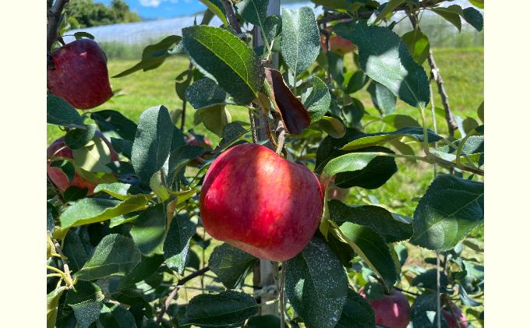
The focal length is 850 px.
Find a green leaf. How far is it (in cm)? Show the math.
Pixel: (389, 137)
Endpoints: (340, 148), (440, 136)
Apparent span = √((440 - 340)² + (148 - 136)²) = 101 px
True span ≈ 7.4 cm
Depth = focal length · true span / apparent span = 850 · 7.4 / 101 = 62.3 cm
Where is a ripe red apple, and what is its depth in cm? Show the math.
Pixel: (261, 202)
Endpoints: (205, 176), (316, 229)
Apparent span = √((316 - 205)² + (229 - 176)²) = 123 px
True span ≈ 8.6 cm
Depth = focal length · true span / apparent span = 850 · 8.6 / 123 = 59.4 cm
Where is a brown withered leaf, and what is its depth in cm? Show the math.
Pixel: (287, 103)
Endpoints: (266, 68), (302, 131)
Apparent span = √((302 - 266)² + (131 - 68)²) = 73 px
True span ≈ 5.1 cm
Depth = focal length · true span / apparent span = 850 · 5.1 / 73 = 59.4 cm
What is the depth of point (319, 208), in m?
0.61
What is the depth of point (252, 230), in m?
0.59
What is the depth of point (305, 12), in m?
0.66
